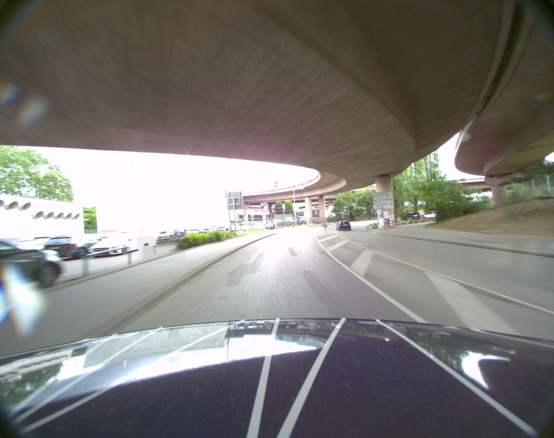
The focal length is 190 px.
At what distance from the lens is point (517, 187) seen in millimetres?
23217

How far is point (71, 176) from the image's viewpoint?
41.7 metres

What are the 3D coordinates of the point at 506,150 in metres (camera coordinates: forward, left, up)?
(23.02, -26.99, 8.35)

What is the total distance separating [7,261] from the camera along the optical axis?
4.15m

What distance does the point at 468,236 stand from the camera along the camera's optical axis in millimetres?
12954

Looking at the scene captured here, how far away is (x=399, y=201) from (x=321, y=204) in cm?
2292

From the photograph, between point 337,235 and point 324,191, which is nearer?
point 337,235

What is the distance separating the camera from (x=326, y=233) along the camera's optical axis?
71.2ft

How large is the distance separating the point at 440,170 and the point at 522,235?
2314 inches

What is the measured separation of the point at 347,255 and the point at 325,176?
30.8 metres

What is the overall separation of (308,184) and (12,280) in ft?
161

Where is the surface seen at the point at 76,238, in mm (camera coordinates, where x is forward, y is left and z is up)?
(12665, 13099, -1096)

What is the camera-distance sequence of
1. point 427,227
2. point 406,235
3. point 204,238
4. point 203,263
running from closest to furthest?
point 203,263 → point 204,238 → point 406,235 → point 427,227

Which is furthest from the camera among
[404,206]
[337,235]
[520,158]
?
[404,206]

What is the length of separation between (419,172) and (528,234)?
51.4 m

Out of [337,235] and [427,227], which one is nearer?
[337,235]

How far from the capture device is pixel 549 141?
16.8 m

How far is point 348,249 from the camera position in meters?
10.7

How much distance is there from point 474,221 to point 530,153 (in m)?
12.8

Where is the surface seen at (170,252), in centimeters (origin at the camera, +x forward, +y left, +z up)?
(1424, 784, -225)

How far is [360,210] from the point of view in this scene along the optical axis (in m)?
68.9

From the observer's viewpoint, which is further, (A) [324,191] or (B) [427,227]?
(A) [324,191]

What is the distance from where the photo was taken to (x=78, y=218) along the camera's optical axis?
1294 inches
